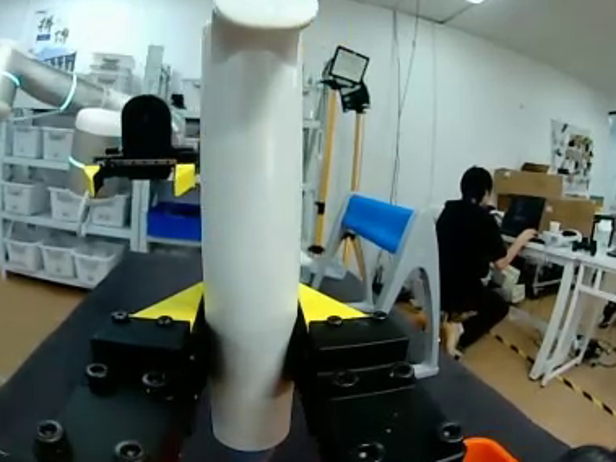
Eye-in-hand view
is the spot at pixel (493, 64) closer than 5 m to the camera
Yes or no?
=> yes
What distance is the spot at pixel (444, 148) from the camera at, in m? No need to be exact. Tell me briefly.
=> About 3.1 m.
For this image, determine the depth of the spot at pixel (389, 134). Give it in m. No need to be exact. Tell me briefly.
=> About 2.9 m from the camera.
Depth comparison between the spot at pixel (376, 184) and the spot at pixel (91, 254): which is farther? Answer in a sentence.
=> The spot at pixel (376, 184) is further.
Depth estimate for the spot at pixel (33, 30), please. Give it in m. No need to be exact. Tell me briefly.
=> 1.9 m, roughly.
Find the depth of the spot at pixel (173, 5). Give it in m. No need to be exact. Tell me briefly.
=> 2.2 m.
